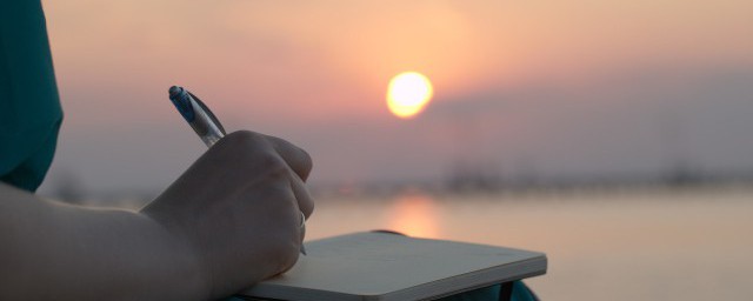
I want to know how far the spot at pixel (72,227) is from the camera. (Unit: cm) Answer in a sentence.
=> The distance from the camera to the spot at pixel (72,227) is 79.9 cm.
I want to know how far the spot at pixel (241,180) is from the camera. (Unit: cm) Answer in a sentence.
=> The distance from the camera to the spot at pixel (241,180) is 90.0 cm.
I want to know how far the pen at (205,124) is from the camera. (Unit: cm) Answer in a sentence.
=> The distance from the camera to the pen at (205,124) is 100.6 cm.
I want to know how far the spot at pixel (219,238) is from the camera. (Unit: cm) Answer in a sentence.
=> The distance from the camera to the spot at pixel (219,238) is 88.1 cm.
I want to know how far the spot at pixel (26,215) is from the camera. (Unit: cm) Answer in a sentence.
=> The distance from the camera to the spot at pixel (26,215) is 77.6 cm.
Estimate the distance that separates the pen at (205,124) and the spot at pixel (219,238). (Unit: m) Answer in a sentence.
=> A string stretched from the pen at (205,124) to the spot at pixel (219,238) would measure 0.142 m.
